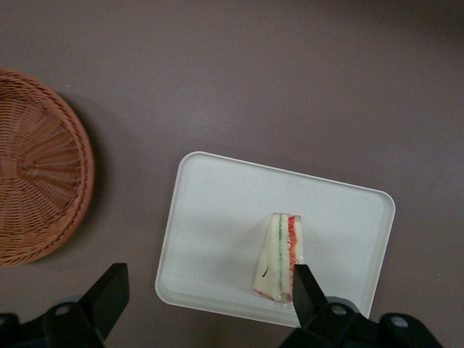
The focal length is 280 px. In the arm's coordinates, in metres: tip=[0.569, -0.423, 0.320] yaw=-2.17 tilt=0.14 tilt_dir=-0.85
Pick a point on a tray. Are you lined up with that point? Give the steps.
Tray: at (217, 217)
Where the gripper would land: (219, 202)
Gap right in the image ≈ -0.002 m
Gap up in the image ≈ -0.025 m
Image right, in the arm's axes = (cos(yaw), sin(yaw)) = (cos(-2.17), sin(-2.17)) = (-0.564, -0.826)
Image up, in the arm's axes = (-sin(yaw), cos(yaw)) = (0.826, -0.564)
Move = gap right × image right + gap up × image up = -0.002 × (-0.564, -0.826) + (-0.025) × (0.826, -0.564) = (-0.020, 0.016) m
New position = tip + move = (0.569, -0.423) + (-0.020, 0.016) = (0.549, -0.407) m
Distance to move = √((-0.020)² + 0.016²) = 0.026 m
Lined up (within 0.02 m)? 0.026 ≥ 0.02, so no
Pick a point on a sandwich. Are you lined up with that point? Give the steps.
Sandwich: at (279, 255)
Where the gripper would land: (219, 202)
Gap right in the image ≈ 0.096 m
Gap up in the image ≈ -0.082 m
Image right, in the arm's axes = (cos(yaw), sin(yaw)) = (cos(-2.17), sin(-2.17)) = (-0.564, -0.826)
Image up, in the arm's axes = (-sin(yaw), cos(yaw)) = (0.826, -0.564)
Move = gap right × image right + gap up × image up = 0.096 × (-0.564, -0.826) + (-0.082) × (0.826, -0.564) = (-0.122, -0.033) m
New position = tip + move = (0.569, -0.423) + (-0.122, -0.033) = (0.447, -0.456) m
Distance to move = √((-0.122)² + (-0.033)²) = 0.126 m
Lined up (within 0.02 m)? 0.126 ≥ 0.02, so no
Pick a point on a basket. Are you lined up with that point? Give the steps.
Basket: at (36, 196)
Where the gripper would land: (219, 202)
Gap right in the image ≈ -0.295 m
Gap up in the image ≈ 0.017 m
Image right, in the arm's axes = (cos(yaw), sin(yaw)) = (cos(-2.17), sin(-2.17)) = (-0.564, -0.826)
Image up, in the arm's axes = (-sin(yaw), cos(yaw)) = (0.826, -0.564)
Move = gap right × image right + gap up × image up = -0.295 × (-0.564, -0.826) + 0.017 × (0.826, -0.564) = (0.180, 0.234) m
New position = tip + move = (0.569, -0.423) + (0.180, 0.234) = (0.749, -0.189) m
Distance to move = √(0.180² + 0.234²) = 0.295 m
Lined up (within 0.02 m)? 0.295 ≥ 0.02, so no
